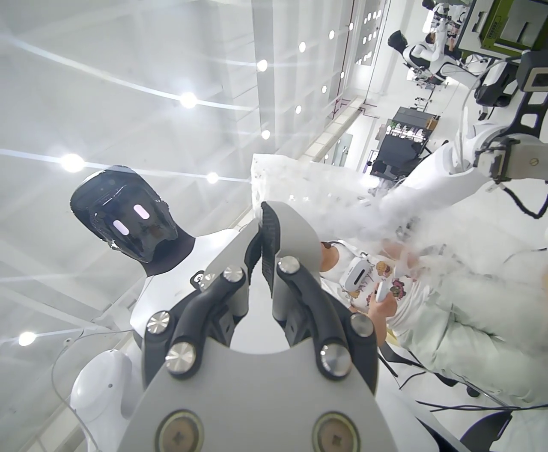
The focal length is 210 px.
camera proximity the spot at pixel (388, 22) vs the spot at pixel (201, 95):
spot at pixel (201, 95)
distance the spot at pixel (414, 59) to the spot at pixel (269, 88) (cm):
313
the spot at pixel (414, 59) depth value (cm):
202
